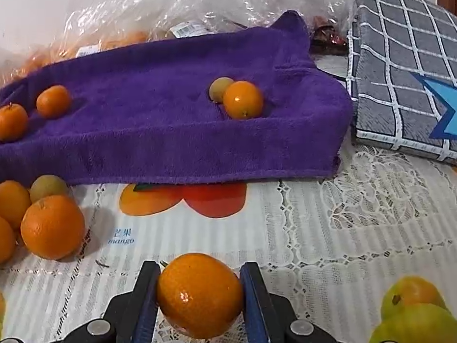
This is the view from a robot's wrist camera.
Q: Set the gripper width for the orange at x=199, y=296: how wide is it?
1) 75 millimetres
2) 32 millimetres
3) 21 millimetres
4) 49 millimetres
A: 2)
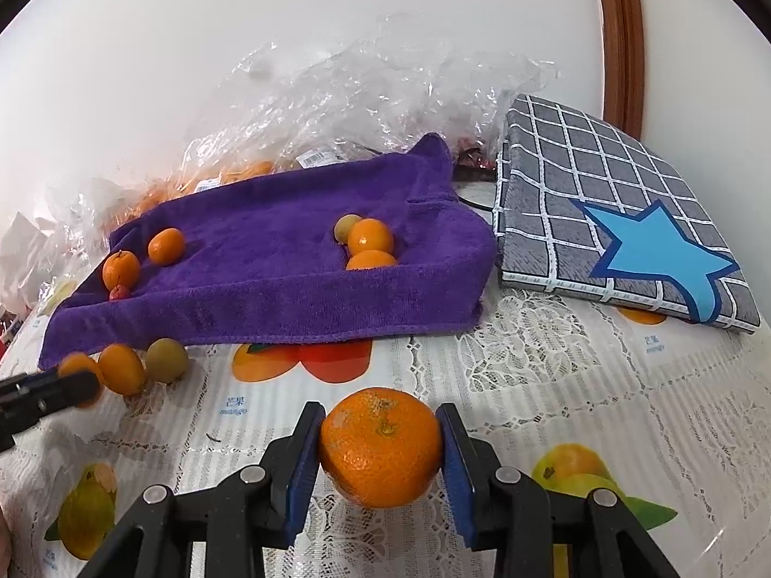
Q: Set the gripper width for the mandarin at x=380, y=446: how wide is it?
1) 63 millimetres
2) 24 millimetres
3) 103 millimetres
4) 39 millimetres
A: 4)
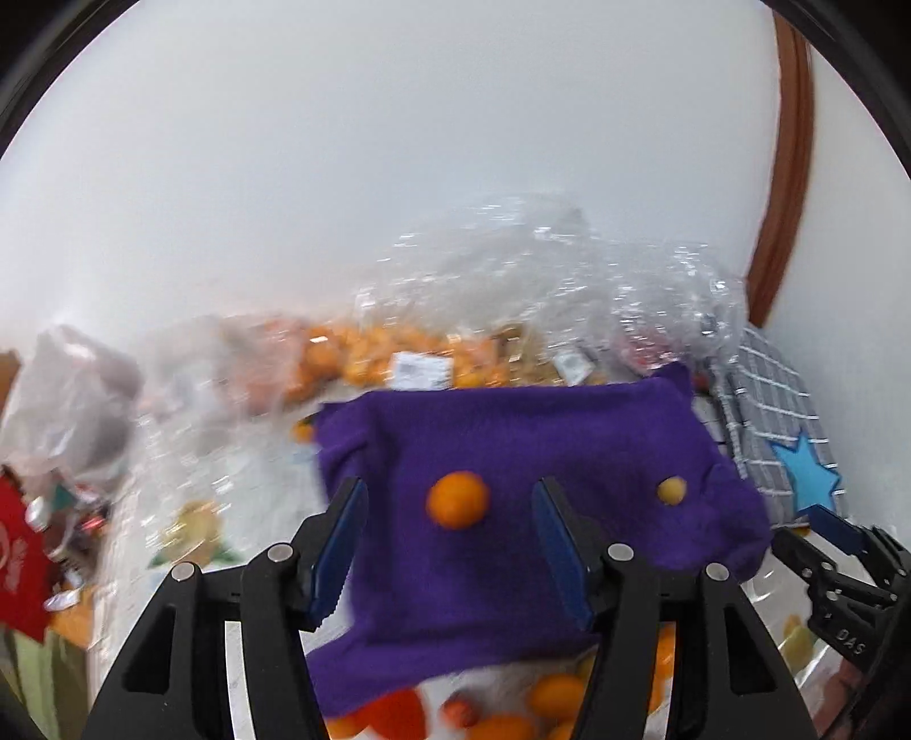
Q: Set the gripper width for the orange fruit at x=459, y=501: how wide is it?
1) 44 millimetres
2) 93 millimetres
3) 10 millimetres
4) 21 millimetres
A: 1)
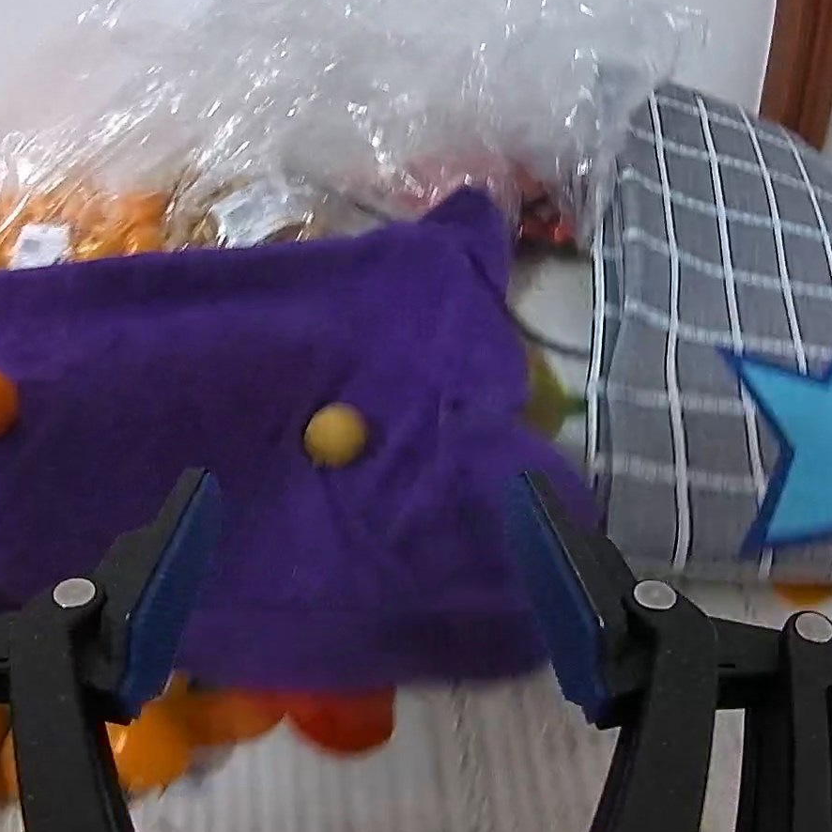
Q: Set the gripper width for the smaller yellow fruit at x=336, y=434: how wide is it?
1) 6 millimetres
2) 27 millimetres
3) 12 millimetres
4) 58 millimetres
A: 2)
